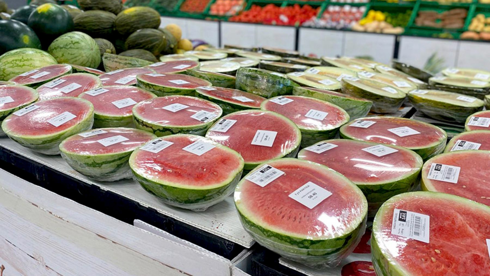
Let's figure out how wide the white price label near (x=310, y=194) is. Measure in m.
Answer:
0.05 m.
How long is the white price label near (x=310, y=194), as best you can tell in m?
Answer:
0.08 m.
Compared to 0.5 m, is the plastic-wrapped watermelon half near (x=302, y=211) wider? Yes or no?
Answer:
No.
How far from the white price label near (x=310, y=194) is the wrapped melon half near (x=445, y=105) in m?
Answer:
0.80 m.
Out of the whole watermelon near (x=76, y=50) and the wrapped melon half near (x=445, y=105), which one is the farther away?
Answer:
The whole watermelon.
